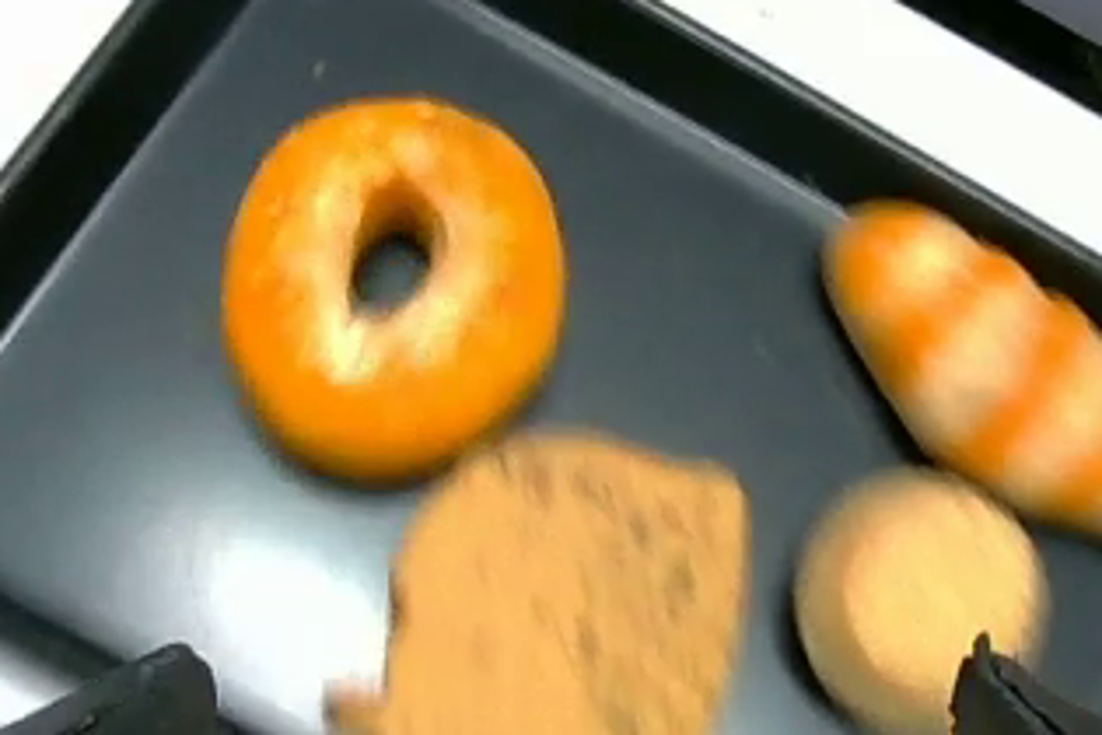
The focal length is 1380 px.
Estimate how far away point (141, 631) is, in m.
0.344
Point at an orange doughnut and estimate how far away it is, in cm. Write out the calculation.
Location: (372, 397)
Opposite edges: (395, 103), (395, 477)
Size in pixels = 477 - 103 = 374 px
True size ≈ 9.7 cm
Depth = focal length × true size / size in pixels = 1380 × 9.7 / 374 = 35.8 cm
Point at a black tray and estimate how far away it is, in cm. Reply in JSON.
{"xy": [47, 456], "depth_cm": 35.0}
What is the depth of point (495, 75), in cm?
40.0
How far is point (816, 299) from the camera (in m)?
0.400
